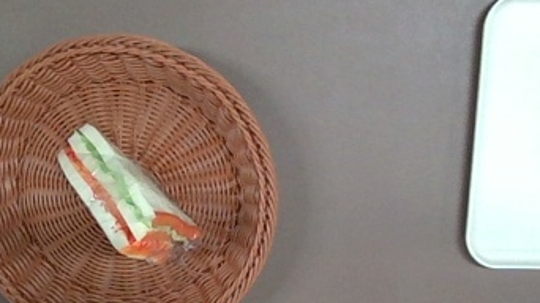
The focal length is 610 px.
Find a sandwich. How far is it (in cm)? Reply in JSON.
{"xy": [125, 196], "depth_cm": 52.5}
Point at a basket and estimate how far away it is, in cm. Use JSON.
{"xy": [19, 258], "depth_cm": 59.0}
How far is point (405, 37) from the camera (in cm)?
58.3
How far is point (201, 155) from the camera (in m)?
0.596
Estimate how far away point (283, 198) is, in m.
0.615
